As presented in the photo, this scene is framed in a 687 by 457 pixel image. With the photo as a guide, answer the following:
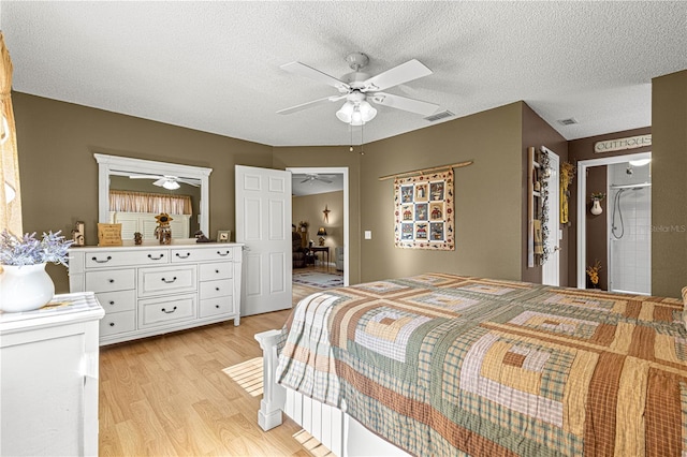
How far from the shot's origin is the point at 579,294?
1.90 meters

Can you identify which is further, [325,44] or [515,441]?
[325,44]

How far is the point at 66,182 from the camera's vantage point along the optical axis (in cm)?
325

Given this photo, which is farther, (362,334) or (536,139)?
(536,139)

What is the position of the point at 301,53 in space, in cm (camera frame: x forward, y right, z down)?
(232, -30, -123)

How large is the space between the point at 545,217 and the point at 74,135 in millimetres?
5105

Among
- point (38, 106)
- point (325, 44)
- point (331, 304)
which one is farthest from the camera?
point (38, 106)

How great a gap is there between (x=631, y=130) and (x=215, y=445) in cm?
558

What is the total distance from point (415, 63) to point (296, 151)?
324 cm

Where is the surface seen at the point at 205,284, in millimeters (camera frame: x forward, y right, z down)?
(3734, -1561, 638)

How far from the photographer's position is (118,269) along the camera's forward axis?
3.17 metres

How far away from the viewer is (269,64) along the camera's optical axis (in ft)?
8.14

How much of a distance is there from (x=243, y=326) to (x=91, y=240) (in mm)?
1829

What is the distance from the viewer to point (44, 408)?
46.8 inches

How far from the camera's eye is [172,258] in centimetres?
350

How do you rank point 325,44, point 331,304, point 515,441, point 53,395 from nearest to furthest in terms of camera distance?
point 515,441, point 53,395, point 331,304, point 325,44

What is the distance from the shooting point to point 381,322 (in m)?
1.42

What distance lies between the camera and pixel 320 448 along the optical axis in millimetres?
1755

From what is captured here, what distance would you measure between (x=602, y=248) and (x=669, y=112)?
2807 mm

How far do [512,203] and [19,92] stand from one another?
15.6ft

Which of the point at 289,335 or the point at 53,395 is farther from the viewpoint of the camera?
the point at 289,335

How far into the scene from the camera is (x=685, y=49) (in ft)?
7.55

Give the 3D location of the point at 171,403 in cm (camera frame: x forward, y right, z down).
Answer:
(220, -115, 117)
